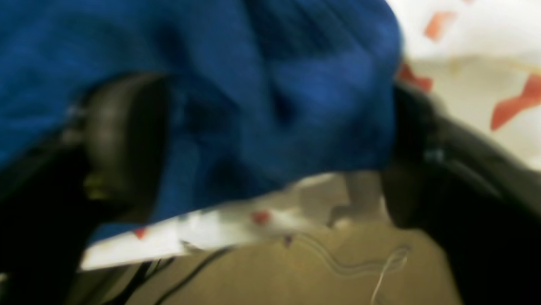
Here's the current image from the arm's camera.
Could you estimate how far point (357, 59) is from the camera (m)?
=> I'd estimate 0.092 m.
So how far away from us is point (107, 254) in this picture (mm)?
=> It's roughly 171 mm from the lens.
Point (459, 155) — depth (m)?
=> The camera is 0.070 m from point (459, 155).
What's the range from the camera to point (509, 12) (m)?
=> I'd say 0.101 m.
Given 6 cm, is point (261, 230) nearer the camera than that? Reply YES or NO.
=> NO
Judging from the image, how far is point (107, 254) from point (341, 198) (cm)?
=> Approximately 11.7 cm.
